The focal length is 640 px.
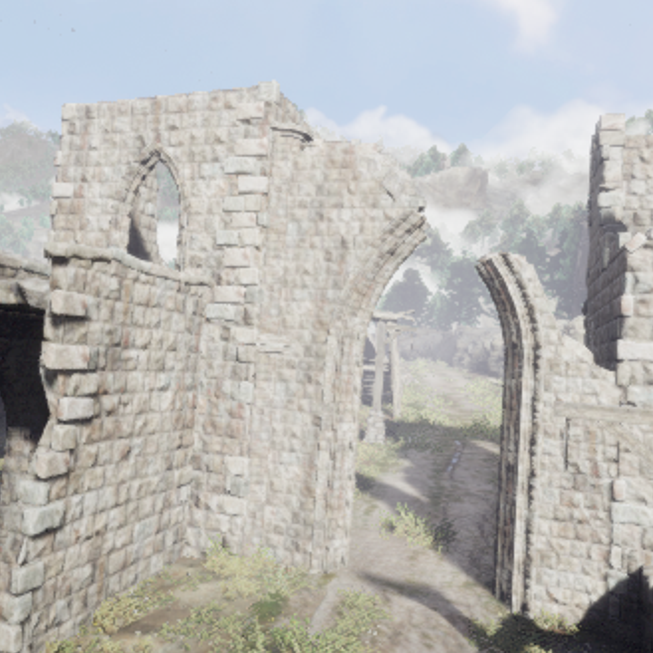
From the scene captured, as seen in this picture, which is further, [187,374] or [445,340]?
[445,340]

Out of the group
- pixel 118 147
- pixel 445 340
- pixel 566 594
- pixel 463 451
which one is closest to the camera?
pixel 566 594

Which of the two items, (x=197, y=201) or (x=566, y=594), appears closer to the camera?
(x=566, y=594)

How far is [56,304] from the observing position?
9.40 meters

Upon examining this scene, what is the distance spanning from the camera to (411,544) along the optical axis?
15.3 metres

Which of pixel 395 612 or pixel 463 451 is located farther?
pixel 463 451

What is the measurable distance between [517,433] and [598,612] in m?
3.40

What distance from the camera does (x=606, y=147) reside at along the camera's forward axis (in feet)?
53.8

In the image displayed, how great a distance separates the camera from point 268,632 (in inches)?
427

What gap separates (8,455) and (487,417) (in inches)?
910

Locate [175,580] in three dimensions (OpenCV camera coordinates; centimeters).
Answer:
(-308, 508, 1257)

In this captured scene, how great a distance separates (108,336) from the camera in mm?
10803

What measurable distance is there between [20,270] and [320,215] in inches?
260

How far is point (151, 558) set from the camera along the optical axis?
41.5 feet

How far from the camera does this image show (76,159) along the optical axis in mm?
15630

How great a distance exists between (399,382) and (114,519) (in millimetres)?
23319

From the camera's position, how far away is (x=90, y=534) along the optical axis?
10642mm

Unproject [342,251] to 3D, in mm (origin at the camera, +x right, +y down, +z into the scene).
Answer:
(274, -1665, 13988)

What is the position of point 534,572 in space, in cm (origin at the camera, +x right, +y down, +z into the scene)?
(375, 453, 1238)

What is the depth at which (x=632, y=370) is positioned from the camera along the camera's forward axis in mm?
12420

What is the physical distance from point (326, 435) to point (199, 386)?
10.1 feet

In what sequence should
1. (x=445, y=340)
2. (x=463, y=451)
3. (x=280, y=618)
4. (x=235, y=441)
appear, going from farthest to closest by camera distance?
(x=445, y=340) → (x=463, y=451) → (x=235, y=441) → (x=280, y=618)

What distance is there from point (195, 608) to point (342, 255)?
25.2ft
